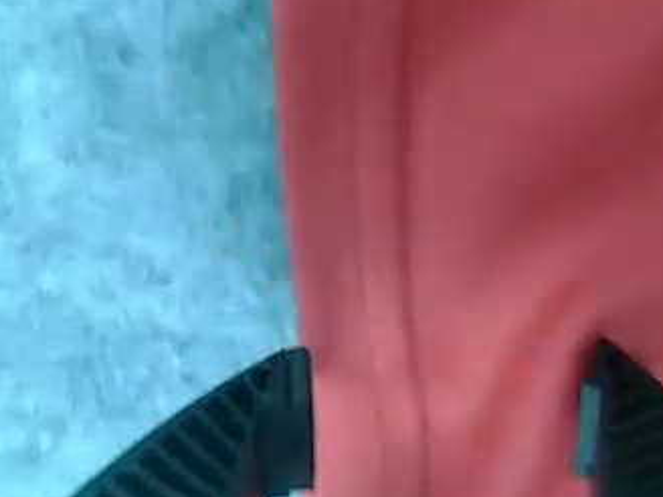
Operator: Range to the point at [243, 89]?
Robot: 5.0 in
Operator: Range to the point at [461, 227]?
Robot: 4.7 in
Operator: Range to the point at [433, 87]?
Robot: 4.5 in
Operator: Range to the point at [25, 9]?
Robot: 4.9 in
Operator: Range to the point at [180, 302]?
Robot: 5.5 in
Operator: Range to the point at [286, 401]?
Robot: 4.8 in
